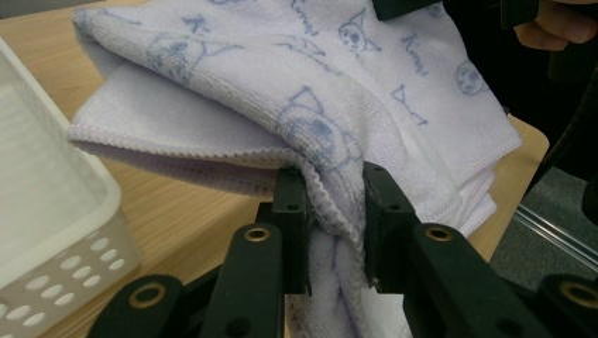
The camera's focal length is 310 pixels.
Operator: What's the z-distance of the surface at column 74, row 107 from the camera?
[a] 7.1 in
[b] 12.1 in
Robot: b
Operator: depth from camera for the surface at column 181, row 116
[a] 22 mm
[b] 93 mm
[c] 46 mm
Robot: b
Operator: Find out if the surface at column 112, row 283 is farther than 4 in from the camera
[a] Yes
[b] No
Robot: a
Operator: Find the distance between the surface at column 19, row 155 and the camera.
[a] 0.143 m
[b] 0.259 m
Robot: b
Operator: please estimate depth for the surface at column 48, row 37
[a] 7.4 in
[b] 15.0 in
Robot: b
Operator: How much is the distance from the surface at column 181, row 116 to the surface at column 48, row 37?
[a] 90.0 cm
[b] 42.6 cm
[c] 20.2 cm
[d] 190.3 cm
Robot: b
